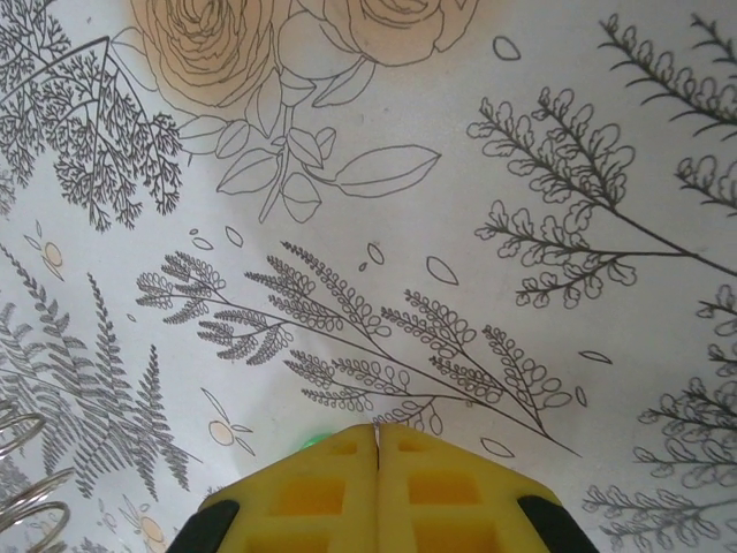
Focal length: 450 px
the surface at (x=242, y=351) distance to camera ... 11.0 cm.
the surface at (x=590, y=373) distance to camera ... 7.6 cm.
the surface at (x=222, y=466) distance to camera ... 12.8 cm.
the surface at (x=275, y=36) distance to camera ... 8.2 cm.
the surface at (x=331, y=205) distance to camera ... 8.7 cm.
